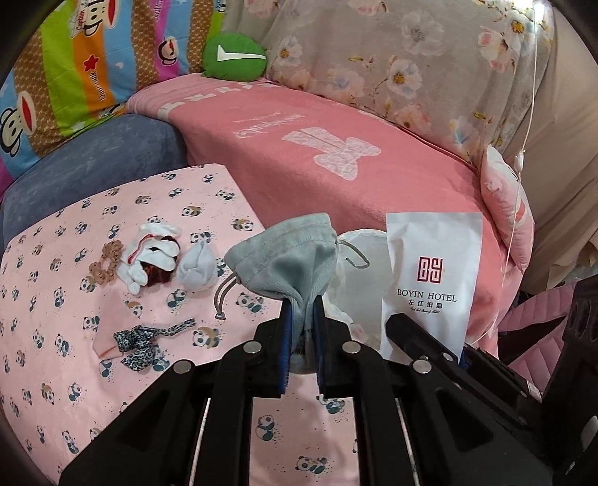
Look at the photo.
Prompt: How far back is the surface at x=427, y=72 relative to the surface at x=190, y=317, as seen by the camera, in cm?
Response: About 36.5 cm.

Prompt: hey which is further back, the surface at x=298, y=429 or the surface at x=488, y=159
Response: The surface at x=488, y=159.

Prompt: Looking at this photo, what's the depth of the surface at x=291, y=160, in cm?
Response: About 47.4 cm.

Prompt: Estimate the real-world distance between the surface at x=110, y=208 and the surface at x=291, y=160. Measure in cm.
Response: About 39.5 cm.

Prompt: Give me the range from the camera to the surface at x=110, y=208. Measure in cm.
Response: About 32.2 cm.

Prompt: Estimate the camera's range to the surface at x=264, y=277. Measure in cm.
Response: About 11.4 cm.

